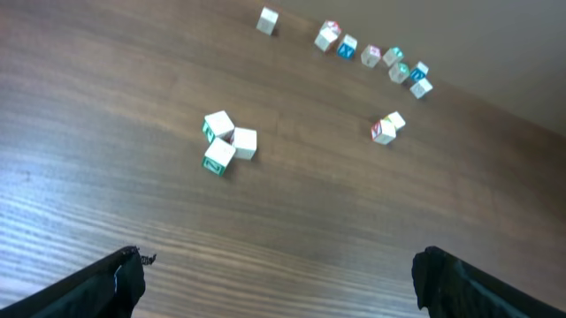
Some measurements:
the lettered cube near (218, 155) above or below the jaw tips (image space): above
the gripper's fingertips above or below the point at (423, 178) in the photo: below
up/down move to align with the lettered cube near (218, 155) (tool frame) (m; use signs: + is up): -0.08
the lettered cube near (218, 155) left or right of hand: left
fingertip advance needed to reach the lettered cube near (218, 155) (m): 0.25
